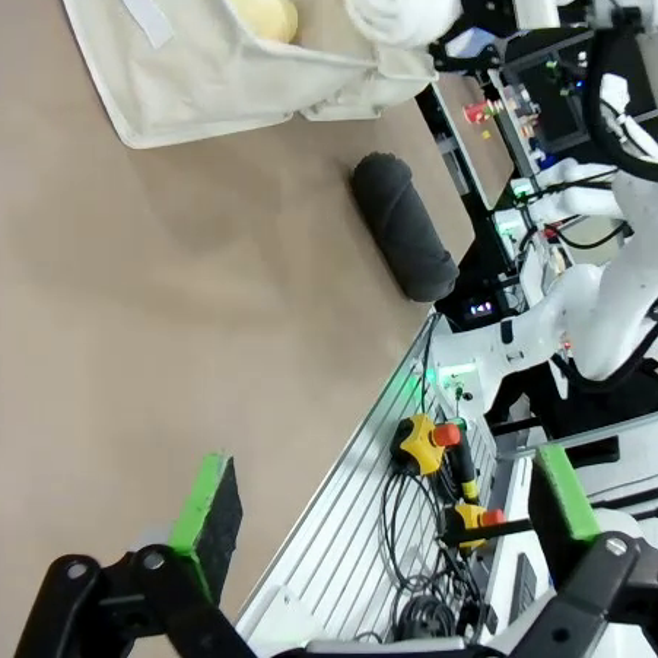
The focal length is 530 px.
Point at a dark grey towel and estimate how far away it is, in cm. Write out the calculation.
Pixel: (425, 270)
Edge pixels: (369, 157), (437, 299)
Size in the image = sqrt((437 - 369)^2 + (299 - 157)^2) = 157 px
True size: about 20.9 cm
Distance = focal length * true size / size in the image = 530 * 20.9 / 157 = 70.6 cm
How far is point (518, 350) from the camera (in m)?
1.039
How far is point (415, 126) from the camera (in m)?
1.034
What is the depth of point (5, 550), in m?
0.204
